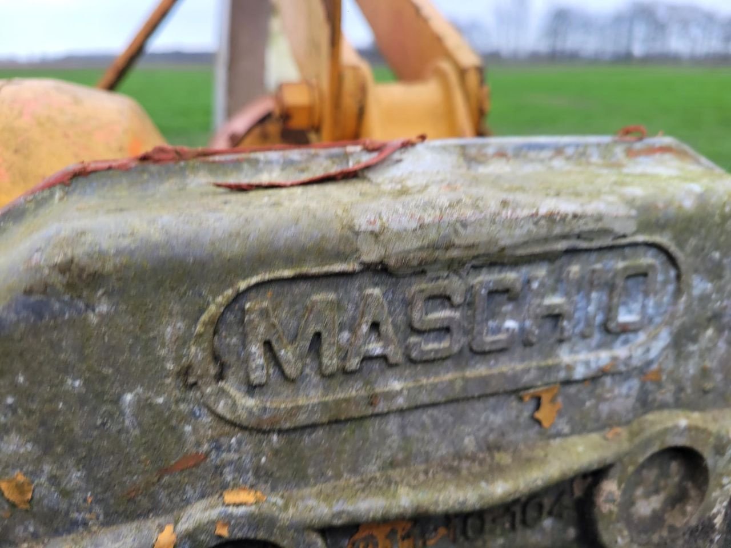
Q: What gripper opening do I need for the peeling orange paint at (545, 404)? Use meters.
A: A gripper closing on the peeling orange paint at (545, 404) needs an opening of about 0.010 m.
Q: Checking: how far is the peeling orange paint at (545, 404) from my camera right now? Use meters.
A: The distance from the camera to the peeling orange paint at (545, 404) is 0.299 m.
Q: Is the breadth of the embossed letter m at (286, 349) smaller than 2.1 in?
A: Yes.
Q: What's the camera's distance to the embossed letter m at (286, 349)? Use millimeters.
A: The camera is separated from the embossed letter m at (286, 349) by 267 mm.
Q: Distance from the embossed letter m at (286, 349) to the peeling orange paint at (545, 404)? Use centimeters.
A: The estimated distance from the embossed letter m at (286, 349) to the peeling orange paint at (545, 404) is 8.0 cm.
